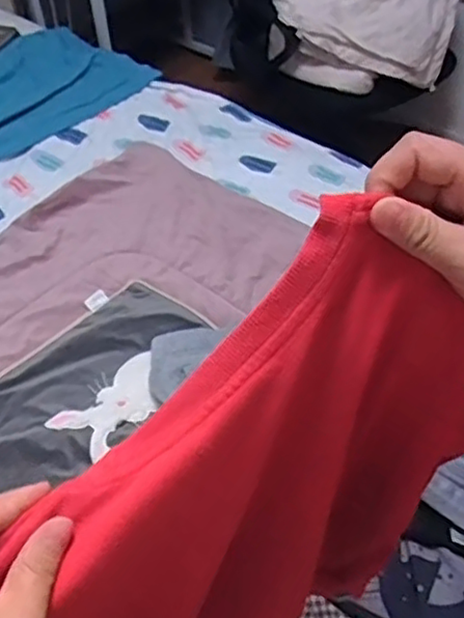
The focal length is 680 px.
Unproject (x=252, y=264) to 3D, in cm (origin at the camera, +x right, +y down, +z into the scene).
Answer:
(3.7, -7.7, 119.5)

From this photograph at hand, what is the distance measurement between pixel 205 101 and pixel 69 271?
0.57 metres

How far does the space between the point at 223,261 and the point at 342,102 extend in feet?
2.95

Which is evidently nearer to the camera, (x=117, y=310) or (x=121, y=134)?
(x=117, y=310)

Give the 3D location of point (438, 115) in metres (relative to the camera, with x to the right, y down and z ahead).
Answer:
(0.603, -0.565, 1.990)

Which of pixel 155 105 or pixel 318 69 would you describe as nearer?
pixel 155 105

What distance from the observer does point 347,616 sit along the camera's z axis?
0.77 metres

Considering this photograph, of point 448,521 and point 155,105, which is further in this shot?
point 155,105

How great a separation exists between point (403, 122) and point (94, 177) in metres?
1.05

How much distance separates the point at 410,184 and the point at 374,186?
18 mm

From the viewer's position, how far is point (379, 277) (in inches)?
12.34

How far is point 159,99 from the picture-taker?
1.56 m

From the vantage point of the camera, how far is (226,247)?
1234 mm

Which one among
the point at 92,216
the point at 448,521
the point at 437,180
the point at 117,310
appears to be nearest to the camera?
the point at 437,180

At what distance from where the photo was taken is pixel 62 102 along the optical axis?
1.49 m

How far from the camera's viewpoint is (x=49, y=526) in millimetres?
310

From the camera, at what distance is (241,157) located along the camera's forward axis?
1435 millimetres

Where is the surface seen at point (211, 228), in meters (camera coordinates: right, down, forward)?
(-0.038, -0.148, 1.267)

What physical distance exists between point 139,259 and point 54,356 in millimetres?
257

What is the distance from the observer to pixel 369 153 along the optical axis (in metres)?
2.21

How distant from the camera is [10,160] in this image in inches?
56.90

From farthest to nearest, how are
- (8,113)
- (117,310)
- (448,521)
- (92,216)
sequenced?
(8,113), (92,216), (117,310), (448,521)

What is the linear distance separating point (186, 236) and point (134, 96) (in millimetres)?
480
